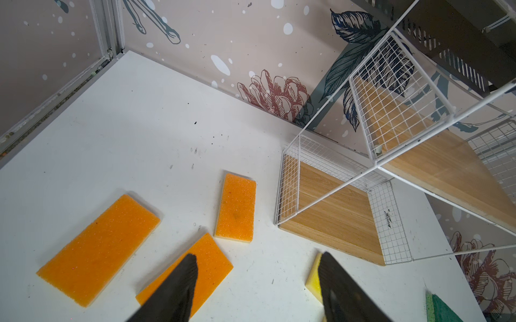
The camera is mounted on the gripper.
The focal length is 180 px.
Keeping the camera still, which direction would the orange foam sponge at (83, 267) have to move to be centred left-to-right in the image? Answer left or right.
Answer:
right
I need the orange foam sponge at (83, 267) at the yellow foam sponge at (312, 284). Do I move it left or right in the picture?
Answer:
right
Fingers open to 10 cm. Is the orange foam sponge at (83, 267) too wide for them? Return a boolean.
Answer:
False
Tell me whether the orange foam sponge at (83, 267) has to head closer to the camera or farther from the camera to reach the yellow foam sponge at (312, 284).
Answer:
farther
